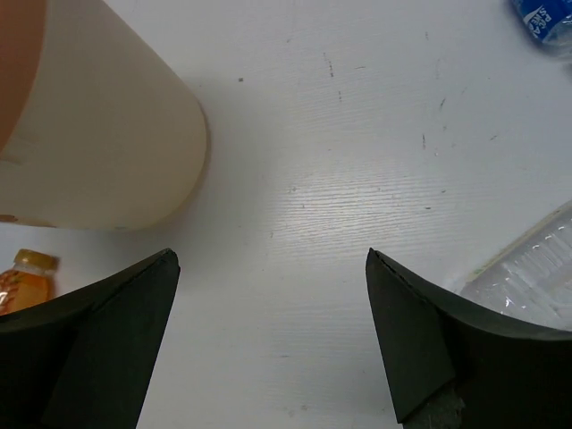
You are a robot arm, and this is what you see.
Is there a blue-label bottle in this image? True or false?
Answer: True.
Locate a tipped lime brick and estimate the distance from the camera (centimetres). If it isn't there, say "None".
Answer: None
